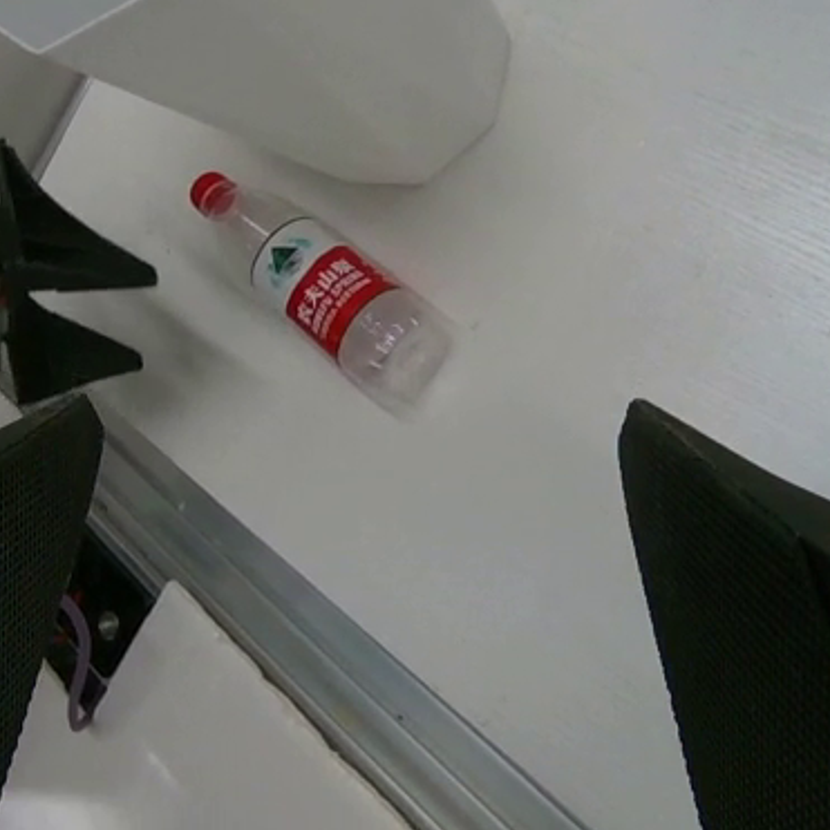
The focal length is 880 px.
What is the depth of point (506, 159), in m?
0.575
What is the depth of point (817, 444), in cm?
45.6
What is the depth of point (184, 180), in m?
0.712
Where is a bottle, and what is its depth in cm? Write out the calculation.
Position in the image: (376, 327)
Edges: (284, 315), (347, 244)
Size in pixels = sqrt((347 - 284)^2 + (315 - 244)^2) = 95 px
True size: about 6.1 cm
Depth = focal length * true size / size in pixels = 880 * 6.1 / 95 = 56.5 cm
